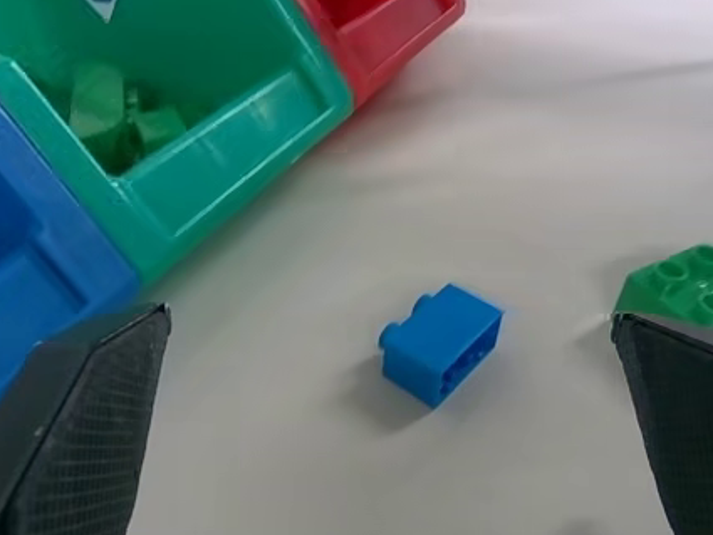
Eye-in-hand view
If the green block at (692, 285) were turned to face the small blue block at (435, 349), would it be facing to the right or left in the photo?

left

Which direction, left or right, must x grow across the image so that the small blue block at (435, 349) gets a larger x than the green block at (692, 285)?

left

